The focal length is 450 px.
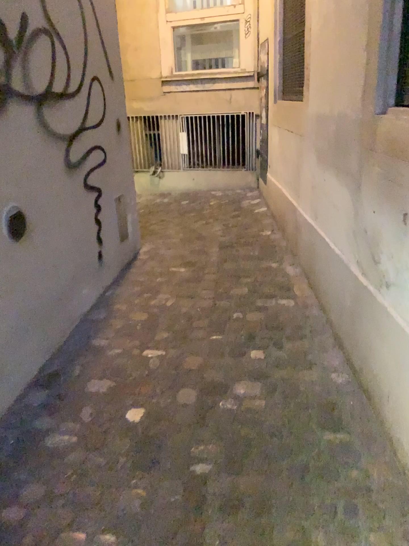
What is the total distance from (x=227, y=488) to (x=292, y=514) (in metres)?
0.22

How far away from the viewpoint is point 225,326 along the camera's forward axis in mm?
2355

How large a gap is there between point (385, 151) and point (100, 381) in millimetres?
1460

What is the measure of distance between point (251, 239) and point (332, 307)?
1311 millimetres

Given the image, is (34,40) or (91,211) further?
(91,211)

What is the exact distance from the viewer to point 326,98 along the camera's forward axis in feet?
7.08

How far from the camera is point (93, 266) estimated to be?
2652mm

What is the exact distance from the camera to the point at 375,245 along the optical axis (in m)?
1.64

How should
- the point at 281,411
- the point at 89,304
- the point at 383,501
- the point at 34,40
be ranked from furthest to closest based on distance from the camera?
the point at 89,304 > the point at 34,40 > the point at 281,411 > the point at 383,501

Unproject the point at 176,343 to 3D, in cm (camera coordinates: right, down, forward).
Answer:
(-13, 38, 224)

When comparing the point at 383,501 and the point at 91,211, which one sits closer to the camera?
the point at 383,501

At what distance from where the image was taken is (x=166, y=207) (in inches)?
179

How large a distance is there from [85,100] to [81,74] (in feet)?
0.43

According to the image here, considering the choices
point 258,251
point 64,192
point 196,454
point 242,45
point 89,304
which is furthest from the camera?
point 242,45

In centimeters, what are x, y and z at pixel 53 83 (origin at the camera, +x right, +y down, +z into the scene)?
(-71, -87, 215)

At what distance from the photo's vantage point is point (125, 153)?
121 inches

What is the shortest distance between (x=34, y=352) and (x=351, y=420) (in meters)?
1.36

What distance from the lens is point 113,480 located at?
5.01 ft

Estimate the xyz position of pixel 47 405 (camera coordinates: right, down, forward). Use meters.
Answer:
(-0.64, 0.56, 1.85)

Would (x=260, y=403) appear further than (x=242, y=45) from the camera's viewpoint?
No

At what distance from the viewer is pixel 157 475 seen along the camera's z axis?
1.54 metres

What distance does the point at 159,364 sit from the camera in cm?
209

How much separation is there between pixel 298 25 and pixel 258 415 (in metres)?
2.81
